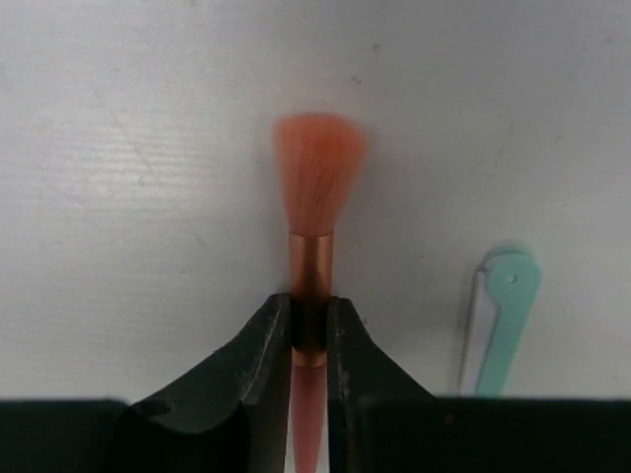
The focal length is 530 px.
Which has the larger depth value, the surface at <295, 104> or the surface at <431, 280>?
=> the surface at <431, 280>
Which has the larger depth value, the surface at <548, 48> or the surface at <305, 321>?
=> the surface at <305, 321>
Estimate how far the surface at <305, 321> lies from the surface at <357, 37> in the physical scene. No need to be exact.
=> roughly 0.07 m
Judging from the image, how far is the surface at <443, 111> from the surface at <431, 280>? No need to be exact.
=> roughly 0.05 m
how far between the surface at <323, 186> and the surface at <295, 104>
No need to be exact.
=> roughly 0.02 m
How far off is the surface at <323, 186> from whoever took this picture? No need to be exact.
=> roughly 0.13 m
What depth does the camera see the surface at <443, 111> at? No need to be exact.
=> roughly 0.13 m
